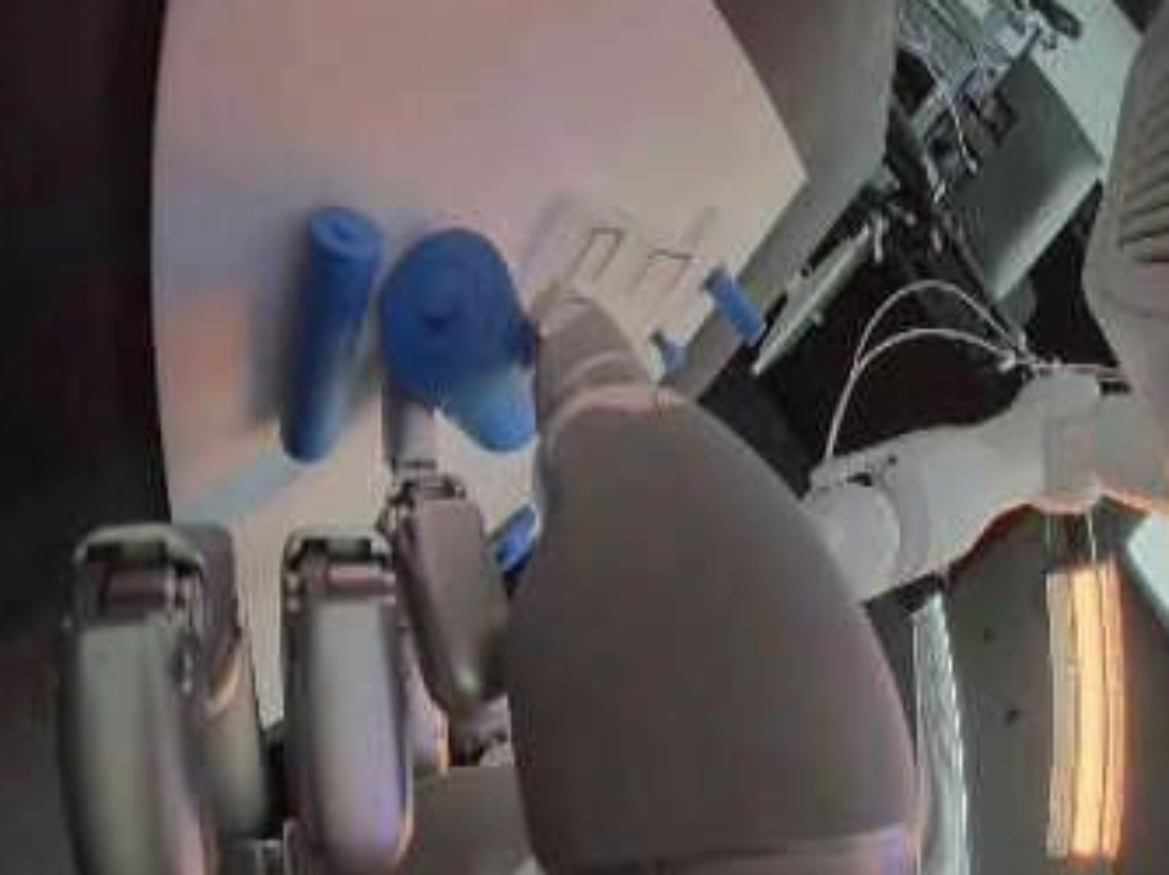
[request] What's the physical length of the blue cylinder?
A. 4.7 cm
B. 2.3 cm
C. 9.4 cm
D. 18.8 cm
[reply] A
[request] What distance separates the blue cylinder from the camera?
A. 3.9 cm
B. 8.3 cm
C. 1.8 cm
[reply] B
